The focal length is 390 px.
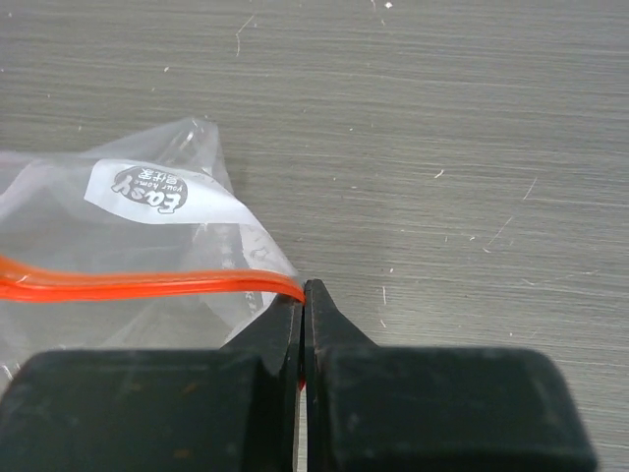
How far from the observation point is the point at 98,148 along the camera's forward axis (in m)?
0.40

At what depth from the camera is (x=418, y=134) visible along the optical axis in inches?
15.87

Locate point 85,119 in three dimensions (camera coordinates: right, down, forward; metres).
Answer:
(-0.242, -0.130, 0.412)

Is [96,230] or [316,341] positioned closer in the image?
[316,341]

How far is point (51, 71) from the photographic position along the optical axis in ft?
1.40

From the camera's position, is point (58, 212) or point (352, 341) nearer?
point (352, 341)

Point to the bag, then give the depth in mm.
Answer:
(138, 189), 389 mm

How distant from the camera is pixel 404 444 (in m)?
0.03

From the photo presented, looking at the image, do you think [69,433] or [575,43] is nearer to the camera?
[69,433]

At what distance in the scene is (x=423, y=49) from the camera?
16.72 inches

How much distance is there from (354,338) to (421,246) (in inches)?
12.09

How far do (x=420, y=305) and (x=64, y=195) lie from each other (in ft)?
1.22

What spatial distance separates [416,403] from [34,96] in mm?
525

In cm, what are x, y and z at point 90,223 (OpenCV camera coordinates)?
(-21.9, -1.7, 38.5)

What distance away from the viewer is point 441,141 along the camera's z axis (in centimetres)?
40.1

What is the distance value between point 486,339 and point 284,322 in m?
0.32

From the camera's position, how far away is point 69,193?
0.39 m

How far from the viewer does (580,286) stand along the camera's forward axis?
36.7 cm
